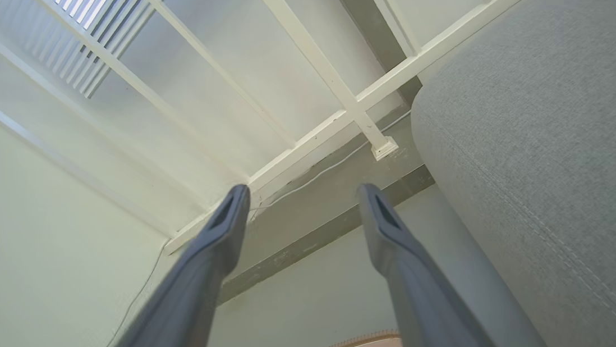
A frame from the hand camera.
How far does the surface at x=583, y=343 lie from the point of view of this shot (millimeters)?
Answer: ~190 millimeters
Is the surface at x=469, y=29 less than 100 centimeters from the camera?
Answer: yes
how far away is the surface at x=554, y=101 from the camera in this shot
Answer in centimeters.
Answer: ~24.8 centimeters
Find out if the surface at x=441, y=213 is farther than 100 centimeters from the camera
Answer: no
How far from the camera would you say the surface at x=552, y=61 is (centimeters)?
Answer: ~27.3 centimeters
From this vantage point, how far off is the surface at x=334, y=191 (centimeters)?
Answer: ~86.7 centimeters
